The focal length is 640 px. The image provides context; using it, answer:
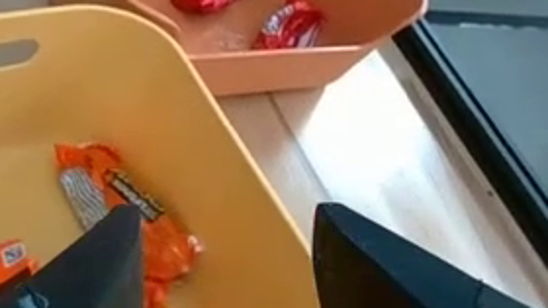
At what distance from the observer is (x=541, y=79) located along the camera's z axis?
240.7cm

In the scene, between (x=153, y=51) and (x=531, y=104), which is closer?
(x=153, y=51)

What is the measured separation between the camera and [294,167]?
366 millimetres

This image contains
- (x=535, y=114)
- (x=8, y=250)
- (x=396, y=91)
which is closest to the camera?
(x=8, y=250)

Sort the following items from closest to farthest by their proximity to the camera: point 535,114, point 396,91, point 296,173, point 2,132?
point 2,132
point 296,173
point 396,91
point 535,114

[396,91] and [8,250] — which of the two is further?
[396,91]

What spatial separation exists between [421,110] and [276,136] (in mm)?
128

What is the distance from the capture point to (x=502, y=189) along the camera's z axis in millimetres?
436

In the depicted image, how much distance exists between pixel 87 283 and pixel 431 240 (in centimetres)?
33.1

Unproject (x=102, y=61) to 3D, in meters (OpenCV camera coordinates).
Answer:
(-0.073, -0.039, 0.265)

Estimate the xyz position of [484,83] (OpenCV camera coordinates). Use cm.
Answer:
(68.4, -23.5, 221.5)

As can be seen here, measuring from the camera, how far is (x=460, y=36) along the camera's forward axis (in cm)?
233.2

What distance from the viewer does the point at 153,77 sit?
265 mm

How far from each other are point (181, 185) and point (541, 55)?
2.504 m

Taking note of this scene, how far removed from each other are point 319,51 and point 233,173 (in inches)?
5.19

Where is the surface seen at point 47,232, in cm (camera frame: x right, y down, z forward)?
(-9.8, 3.4, 26.7)

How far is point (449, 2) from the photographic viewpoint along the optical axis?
243.8 centimetres

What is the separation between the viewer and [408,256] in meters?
0.087

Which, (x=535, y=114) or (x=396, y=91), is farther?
(x=535, y=114)

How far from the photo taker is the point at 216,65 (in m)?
0.321

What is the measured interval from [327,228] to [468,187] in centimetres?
34.8

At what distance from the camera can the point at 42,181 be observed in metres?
0.278

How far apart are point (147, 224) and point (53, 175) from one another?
2.25 inches
